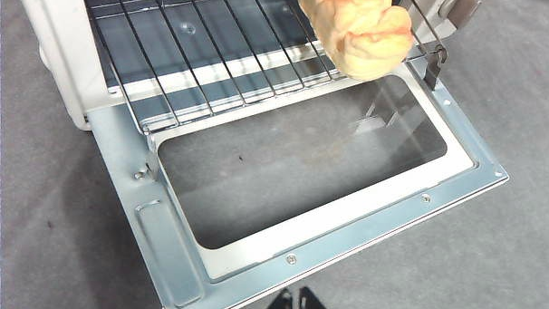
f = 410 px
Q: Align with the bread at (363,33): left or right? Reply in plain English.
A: The lateral correction needed for the bread at (363,33) is to the right.
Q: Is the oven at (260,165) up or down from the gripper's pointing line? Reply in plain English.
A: In the end effector's frame, the vertical direction toward the oven at (260,165) is down.
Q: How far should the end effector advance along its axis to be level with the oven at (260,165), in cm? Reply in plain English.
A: Measured along the approach axis, the fingertips are short of the oven at (260,165) by 22.0 centimetres.
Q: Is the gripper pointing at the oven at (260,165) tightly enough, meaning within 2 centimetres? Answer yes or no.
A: No
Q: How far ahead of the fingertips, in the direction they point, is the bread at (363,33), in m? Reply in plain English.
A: In the pointing direction, the distance still to close between the jaws and the bread at (363,33) is 0.179 metres.
